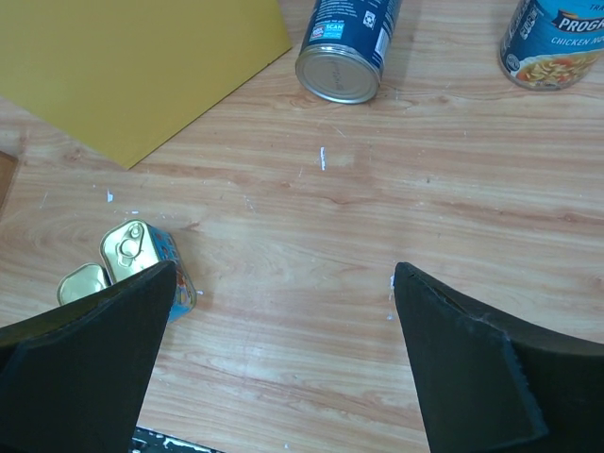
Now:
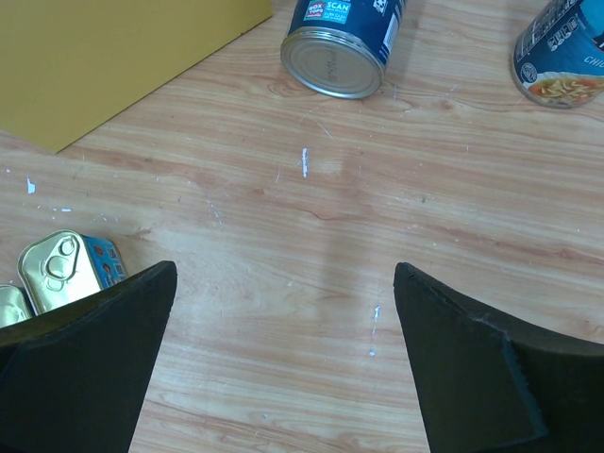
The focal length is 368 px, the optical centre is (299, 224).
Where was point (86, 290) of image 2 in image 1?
[148, 264]
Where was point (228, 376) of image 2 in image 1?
[264, 341]
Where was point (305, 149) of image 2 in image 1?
[322, 148]
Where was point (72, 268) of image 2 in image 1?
[138, 248]
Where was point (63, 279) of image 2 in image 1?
[132, 257]
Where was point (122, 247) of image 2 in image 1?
[177, 238]
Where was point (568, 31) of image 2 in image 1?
[532, 20]
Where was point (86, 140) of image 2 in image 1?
[150, 157]
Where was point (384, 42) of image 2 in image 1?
[376, 50]
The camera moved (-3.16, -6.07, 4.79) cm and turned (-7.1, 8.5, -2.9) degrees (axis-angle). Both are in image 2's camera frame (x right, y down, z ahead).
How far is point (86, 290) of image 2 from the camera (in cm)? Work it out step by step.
In image 1: (148, 264)
Lens distortion: small
Corrected for the turn = (148, 264) rotated by (7.1, -8.5, 2.9) degrees = (80, 210)
Parallax in y = 210 − 290 = -80 px
Pixels from centre = 210 − 224 = -14 px
Depth = (focal length × move down − pixels from centre × move ahead) / parallax = (368 × (-6.07) − (-14) × 4.79) / (-80) = (-2233.76 − (-67.06)) / (-80) = -2166.7 / (-80) = 27.1 cm
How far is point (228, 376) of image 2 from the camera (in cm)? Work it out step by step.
In image 1: (264, 341)
Lens distortion: small
Corrected for the turn = (264, 341) rotated by (7.1, -8.5, 2.9) degrees = (205, 292)
Parallax in y = 292 − 376 = -84 px
Pixels from centre = 292 − 224 = 68 px
Depth = (focal length × move down − pixels from centre × move ahead) / parallax = (368 × (-6.07) − 68 × 4.79) / (-84) = (-2233.76 − 325.72) / (-84) = -2559.48 / (-84) = 30.5 cm
